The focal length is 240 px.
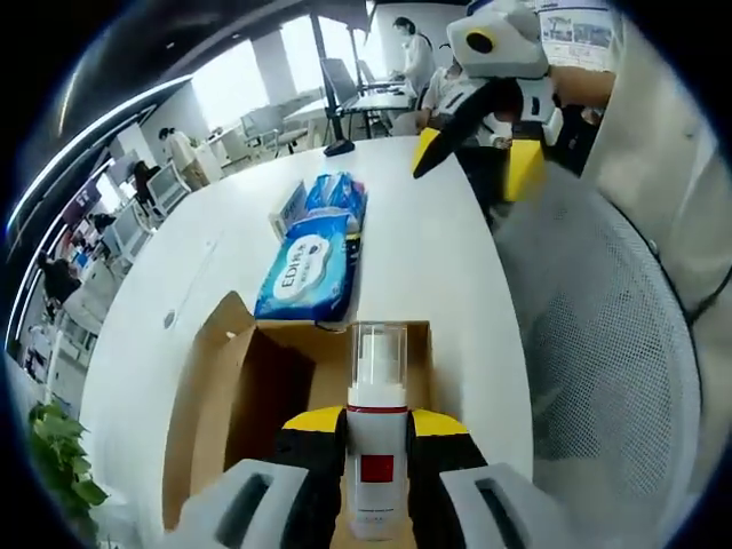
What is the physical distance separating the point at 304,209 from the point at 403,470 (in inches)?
15.68

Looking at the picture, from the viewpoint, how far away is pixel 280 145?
220.6 cm

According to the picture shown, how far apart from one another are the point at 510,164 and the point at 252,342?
0.797 feet

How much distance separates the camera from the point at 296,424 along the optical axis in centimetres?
8.4

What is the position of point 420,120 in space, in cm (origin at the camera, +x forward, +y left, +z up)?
(127.8, -28.8, 119.0)

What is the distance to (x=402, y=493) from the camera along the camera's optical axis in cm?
8.4

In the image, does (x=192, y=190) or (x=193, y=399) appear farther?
(x=192, y=190)

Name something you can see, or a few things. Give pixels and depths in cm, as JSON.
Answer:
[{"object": "white pump bottle", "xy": [376, 458], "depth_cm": 9.0}, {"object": "box", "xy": [240, 412], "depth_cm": 16.1}]

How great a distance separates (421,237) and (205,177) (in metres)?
3.685

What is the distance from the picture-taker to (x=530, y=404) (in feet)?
0.652

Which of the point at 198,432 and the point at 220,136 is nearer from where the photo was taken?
the point at 198,432

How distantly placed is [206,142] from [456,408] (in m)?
4.508

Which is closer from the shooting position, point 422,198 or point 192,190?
point 422,198

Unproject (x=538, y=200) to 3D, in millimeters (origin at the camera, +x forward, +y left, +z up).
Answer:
(255, -218, 133)

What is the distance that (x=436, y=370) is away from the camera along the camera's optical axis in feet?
0.793

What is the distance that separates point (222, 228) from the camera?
502mm

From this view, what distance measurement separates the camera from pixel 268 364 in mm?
205

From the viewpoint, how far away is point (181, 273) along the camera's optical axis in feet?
1.416
